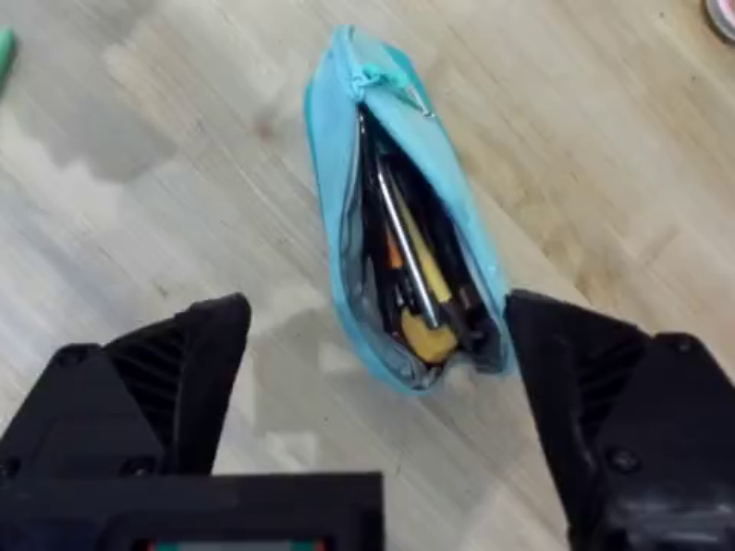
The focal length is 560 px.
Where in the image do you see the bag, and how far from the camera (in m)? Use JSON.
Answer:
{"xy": [398, 260], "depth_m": 0.361}

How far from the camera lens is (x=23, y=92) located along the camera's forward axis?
0.376 meters

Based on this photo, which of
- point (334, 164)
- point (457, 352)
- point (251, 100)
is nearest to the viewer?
point (334, 164)

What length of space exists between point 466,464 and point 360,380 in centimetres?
9.6

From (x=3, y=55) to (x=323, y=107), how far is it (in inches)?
8.59

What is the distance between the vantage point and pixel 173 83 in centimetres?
38.4

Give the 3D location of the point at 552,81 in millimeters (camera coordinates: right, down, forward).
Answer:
(135, -142, 406)

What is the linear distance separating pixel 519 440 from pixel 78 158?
1.185 ft

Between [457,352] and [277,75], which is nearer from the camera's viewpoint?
[457,352]

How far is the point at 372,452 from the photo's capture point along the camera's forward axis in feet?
1.280

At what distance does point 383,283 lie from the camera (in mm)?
364

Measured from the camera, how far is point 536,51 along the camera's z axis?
1.329 feet

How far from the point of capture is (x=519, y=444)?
1.307ft

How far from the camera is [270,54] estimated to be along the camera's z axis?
0.390 m

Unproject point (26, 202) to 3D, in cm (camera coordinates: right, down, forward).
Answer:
(-22.7, -4.9, 37.5)

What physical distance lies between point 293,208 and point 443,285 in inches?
4.63

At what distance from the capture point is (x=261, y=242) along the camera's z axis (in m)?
0.387

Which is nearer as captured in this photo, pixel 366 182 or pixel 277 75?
pixel 366 182
